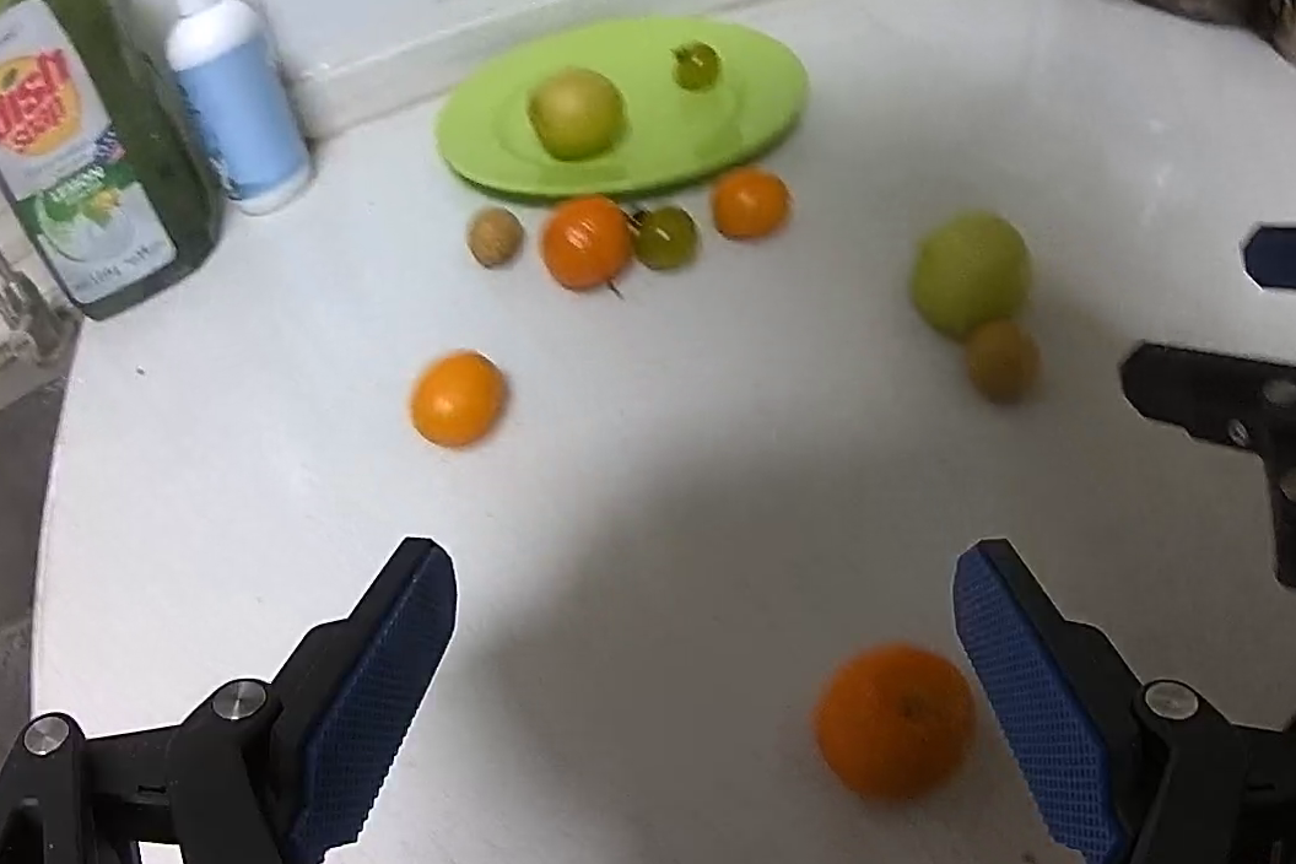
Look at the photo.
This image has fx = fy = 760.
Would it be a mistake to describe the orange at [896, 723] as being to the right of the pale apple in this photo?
No
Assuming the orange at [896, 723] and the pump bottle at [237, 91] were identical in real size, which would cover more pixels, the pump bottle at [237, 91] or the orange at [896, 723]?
The orange
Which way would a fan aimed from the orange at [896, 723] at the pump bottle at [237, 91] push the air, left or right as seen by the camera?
Left
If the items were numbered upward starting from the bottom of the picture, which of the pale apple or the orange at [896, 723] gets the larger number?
The pale apple
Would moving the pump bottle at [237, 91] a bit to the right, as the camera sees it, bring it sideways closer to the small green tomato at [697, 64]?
Yes
